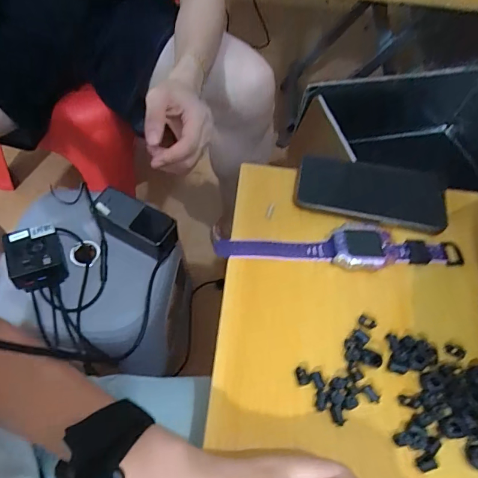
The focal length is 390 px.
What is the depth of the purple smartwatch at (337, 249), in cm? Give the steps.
Edge pixels: (213, 246), (458, 248)
Real size ~ 23.4 cm
Size in the image = sqrt((458 - 213)**2 + (248 - 246)**2) = 245 px
Distance = focal length * real size / size in the image = 390 * 23.4 / 245 = 37.2 cm
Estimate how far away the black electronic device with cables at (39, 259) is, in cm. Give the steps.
Edge pixels: (26, 228), (39, 290)
Real size ~ 9.2 cm
Size in the image = sqrt((39 - 26)**2 + (290 - 228)**2) = 63 px
Distance = focal length * real size / size in the image = 390 * 9.2 / 63 = 57.0 cm
